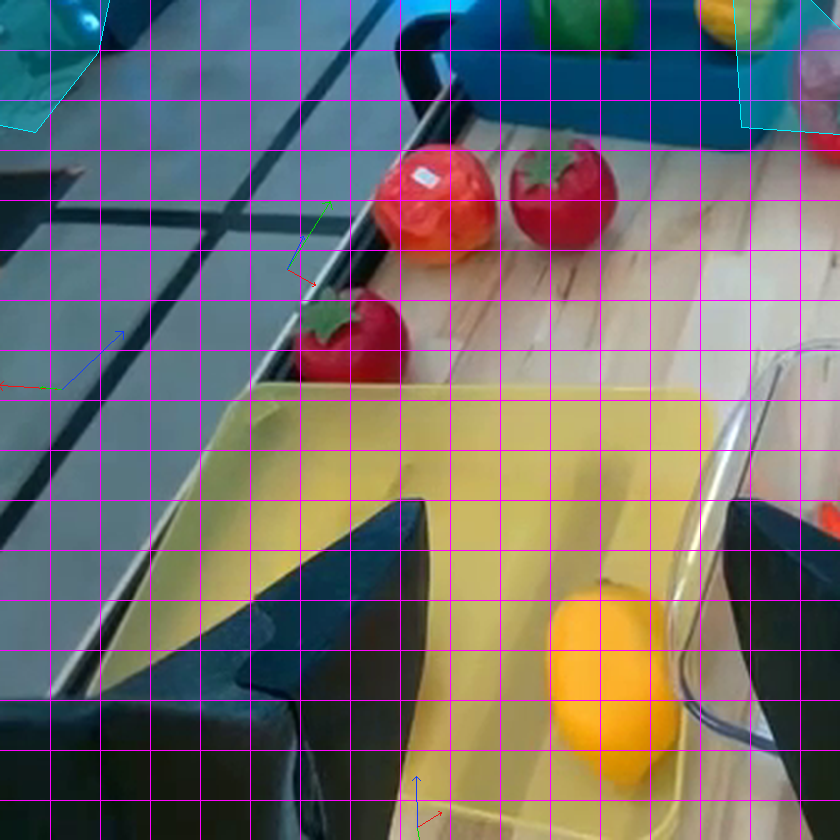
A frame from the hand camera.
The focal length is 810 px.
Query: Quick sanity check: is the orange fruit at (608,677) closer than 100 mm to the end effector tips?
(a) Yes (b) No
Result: (b)
